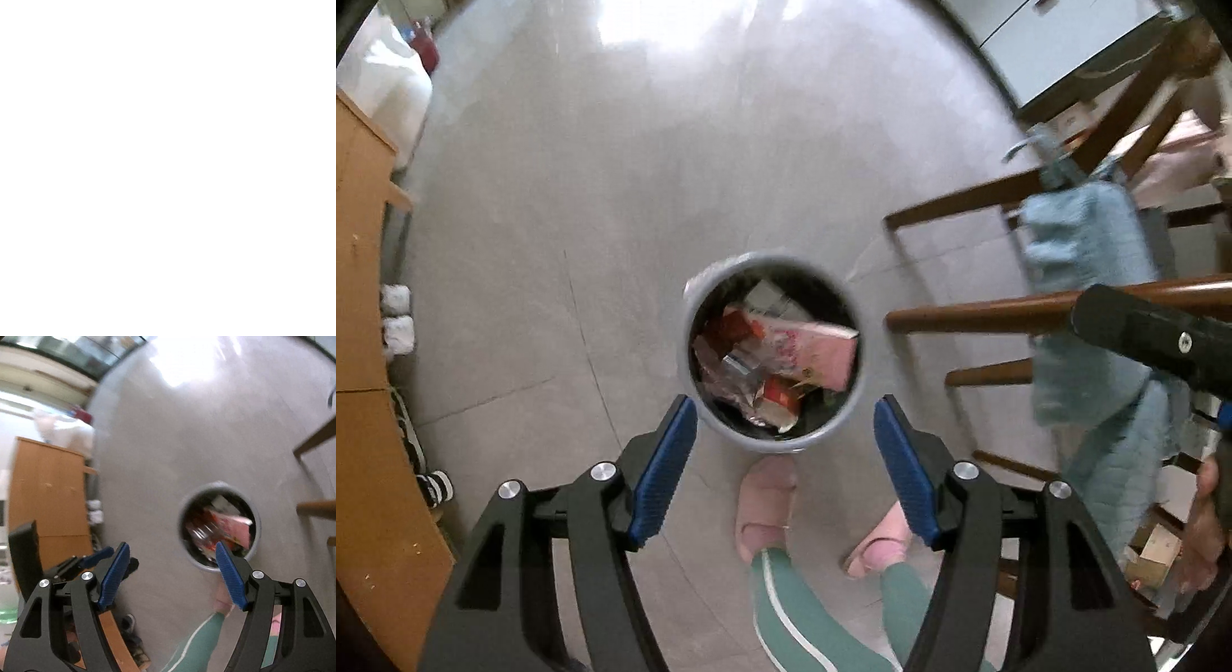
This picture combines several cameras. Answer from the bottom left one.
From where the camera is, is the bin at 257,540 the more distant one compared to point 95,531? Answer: no
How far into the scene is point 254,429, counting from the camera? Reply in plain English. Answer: It's about 550 millimeters away.
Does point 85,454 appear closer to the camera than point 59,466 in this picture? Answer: no
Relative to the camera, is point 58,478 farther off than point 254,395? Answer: yes
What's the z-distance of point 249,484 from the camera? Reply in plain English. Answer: 556 millimeters.
